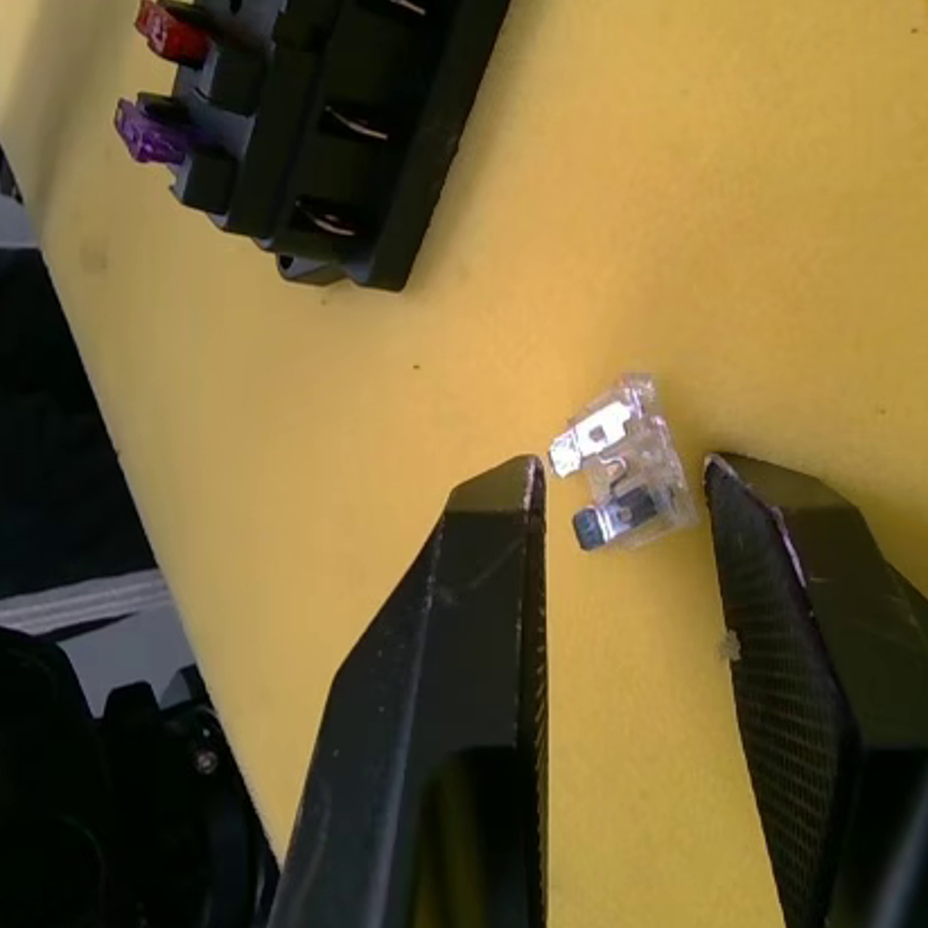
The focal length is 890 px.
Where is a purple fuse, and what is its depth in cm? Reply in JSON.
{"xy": [159, 138], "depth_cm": 12.5}
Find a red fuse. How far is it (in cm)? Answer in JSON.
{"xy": [174, 41], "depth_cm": 12.1}
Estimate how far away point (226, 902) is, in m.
0.25
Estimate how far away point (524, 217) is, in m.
0.12
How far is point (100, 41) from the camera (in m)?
0.25
